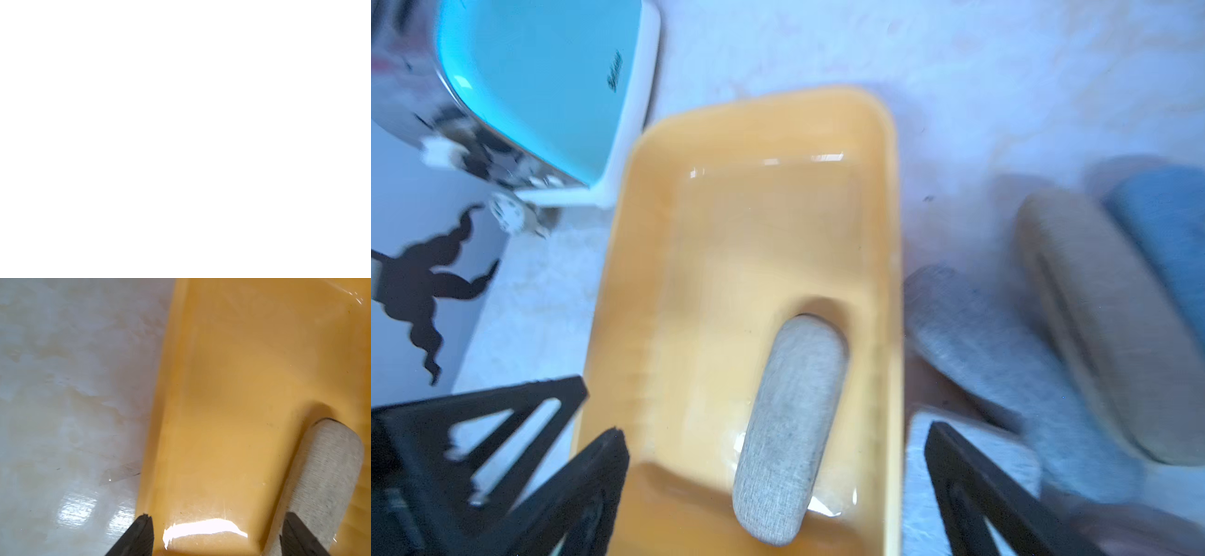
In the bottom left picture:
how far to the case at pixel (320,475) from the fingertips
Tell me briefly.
Right now, the case at pixel (320,475) is 14.7 cm from the gripper tips.

